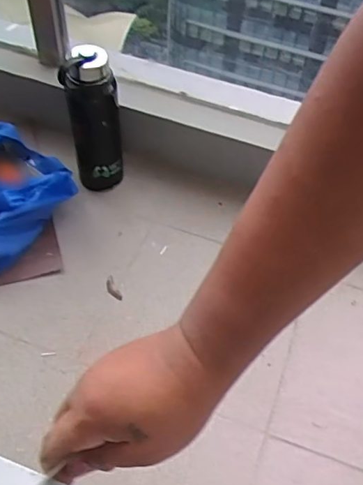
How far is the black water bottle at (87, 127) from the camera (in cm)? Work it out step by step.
Endpoints: (80, 44), (112, 188)
Physical span ~ 26.9 cm
Apparent span = sqrt((112 - 80)**2 + (188 - 44)**2) = 148 px
Focal length ~ 520 px
Depth = focal length * physical span / apparent span = 520 * 26.9 / 148 = 94.5 cm
